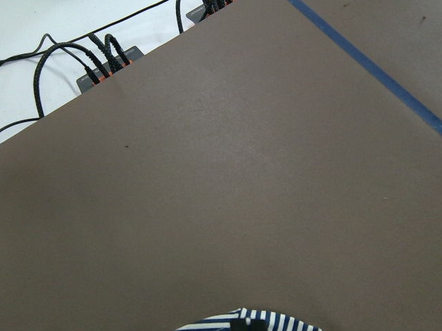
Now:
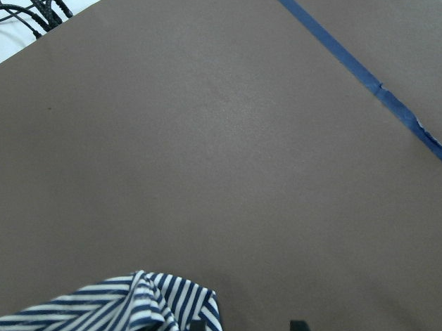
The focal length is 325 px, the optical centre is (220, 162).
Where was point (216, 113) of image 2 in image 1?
[295, 152]
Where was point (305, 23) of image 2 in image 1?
[368, 69]
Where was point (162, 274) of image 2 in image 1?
[264, 312]
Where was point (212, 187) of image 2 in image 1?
[300, 223]
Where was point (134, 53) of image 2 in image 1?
[206, 93]
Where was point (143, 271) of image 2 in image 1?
[245, 309]
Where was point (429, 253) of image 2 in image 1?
out of view
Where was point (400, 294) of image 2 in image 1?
out of view
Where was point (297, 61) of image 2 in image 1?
[366, 104]
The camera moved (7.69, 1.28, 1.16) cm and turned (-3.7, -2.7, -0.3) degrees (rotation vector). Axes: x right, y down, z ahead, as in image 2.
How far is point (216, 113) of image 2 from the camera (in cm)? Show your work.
Match in image 1: (295, 152)
Lens distortion: small
With the camera's turn undone = (295, 152) rotated by (3.7, 2.7, 0.3) degrees = (312, 131)
Disparity in x = 312 - 216 = 96 px
Pixels from centre = 312 - 220 = 92 px
Depth = (focal length × move right - pixels from centre × move ahead) / disparity = (325 × 7.69 - 92 × 1.16) / 96 = (2499.25 - 106.72) / 96 = 2392.53 / 96 = 24.9 cm
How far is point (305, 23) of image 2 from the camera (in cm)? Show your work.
Match in image 1: (368, 69)
Lens distortion: small
With the camera's turn undone = (368, 69) rotated by (3.7, 2.7, 0.3) degrees = (391, 44)
Disparity in x = 391 - 305 = 86 px
Pixels from centre = 391 - 220 = 171 px
Depth = (focal length × move right - pixels from centre × move ahead) / disparity = (325 × 7.69 - 171 × 1.16) / 86 = (2499.25 - 198.36) / 86 = 2300.89 / 86 = 26.8 cm
